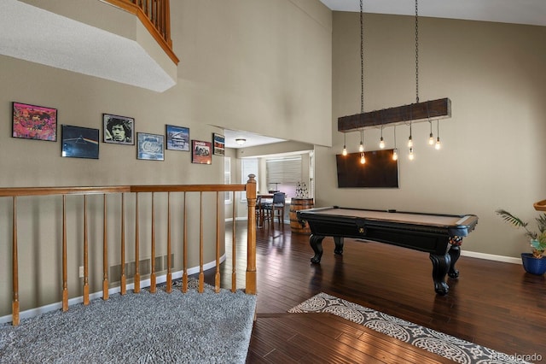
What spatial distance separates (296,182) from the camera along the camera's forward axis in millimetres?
7965

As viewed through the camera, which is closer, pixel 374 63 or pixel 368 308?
pixel 368 308

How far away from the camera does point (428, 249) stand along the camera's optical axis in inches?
120

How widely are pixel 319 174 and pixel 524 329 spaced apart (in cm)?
475

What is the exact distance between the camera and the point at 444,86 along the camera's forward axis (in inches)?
190

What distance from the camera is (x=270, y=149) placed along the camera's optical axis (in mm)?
7996

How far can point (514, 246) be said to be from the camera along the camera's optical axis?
4.24 meters

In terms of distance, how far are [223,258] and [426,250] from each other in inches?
112

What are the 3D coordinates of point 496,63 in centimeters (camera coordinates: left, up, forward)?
(-365, 194, 438)

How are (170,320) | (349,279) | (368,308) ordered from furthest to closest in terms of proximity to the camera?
(349,279)
(368,308)
(170,320)

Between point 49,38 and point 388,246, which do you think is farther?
point 388,246

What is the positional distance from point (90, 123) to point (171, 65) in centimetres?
106

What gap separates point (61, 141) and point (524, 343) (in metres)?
4.39

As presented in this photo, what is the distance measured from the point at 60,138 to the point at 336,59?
19.1 ft

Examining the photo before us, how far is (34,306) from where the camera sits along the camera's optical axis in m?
2.48

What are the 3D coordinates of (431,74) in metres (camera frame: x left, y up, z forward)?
(-2.94, 1.99, 4.97)

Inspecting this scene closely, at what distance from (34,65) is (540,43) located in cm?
655

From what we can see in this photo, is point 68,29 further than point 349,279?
No

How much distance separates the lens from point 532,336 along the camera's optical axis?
218 centimetres

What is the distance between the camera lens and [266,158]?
8.69 m

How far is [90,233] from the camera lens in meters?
2.82

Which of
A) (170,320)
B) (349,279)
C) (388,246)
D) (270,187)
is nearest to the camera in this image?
(170,320)

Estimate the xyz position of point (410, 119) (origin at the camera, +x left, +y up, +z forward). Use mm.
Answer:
(-1744, 794, 3387)
